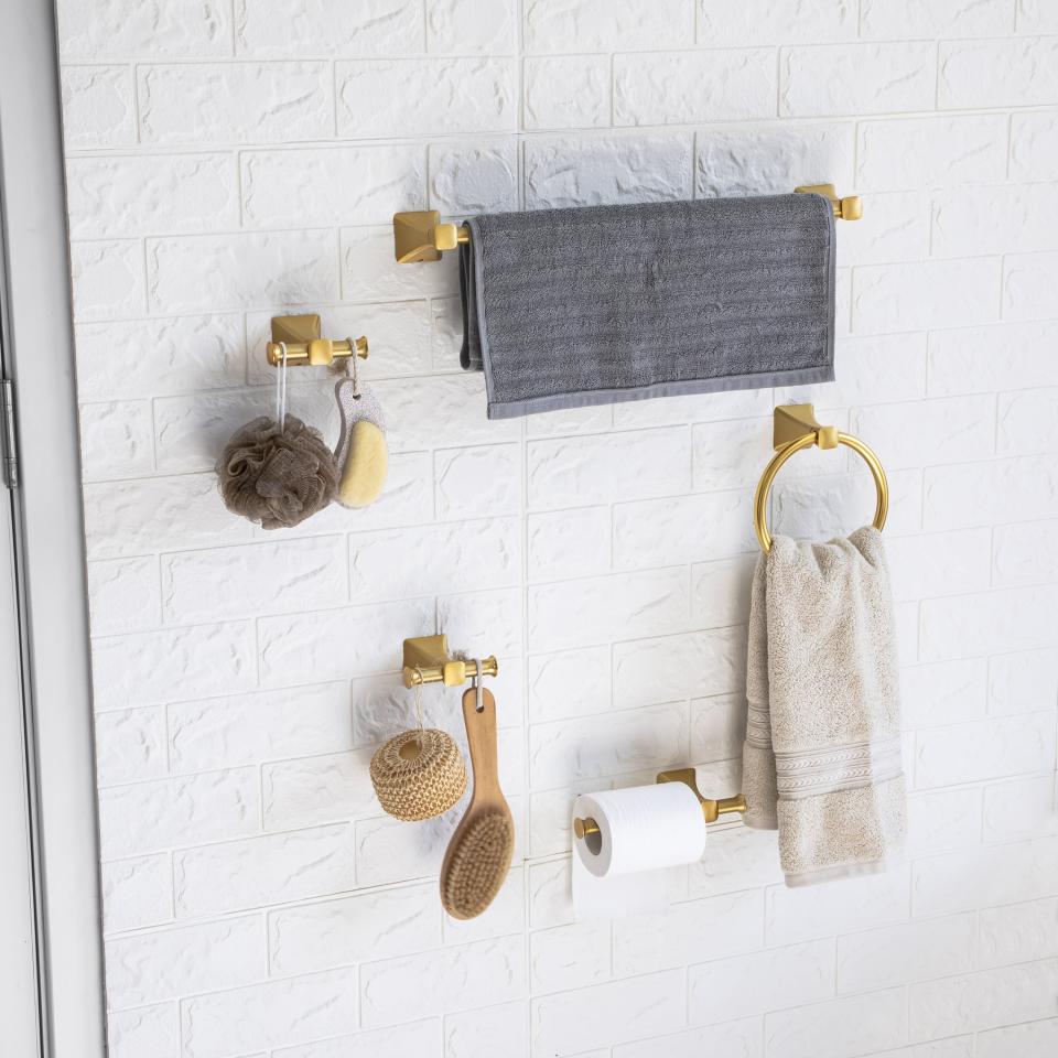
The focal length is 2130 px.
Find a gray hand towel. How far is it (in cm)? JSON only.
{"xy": [648, 300], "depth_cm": 250.7}
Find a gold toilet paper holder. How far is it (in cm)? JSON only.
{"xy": [686, 779], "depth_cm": 275.5}
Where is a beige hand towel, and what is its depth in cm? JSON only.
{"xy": [826, 710], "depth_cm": 269.2}
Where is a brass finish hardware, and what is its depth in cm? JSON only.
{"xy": [446, 237], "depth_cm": 239.9}
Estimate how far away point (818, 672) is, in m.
2.686
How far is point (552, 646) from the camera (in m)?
2.685
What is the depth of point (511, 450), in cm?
261.7
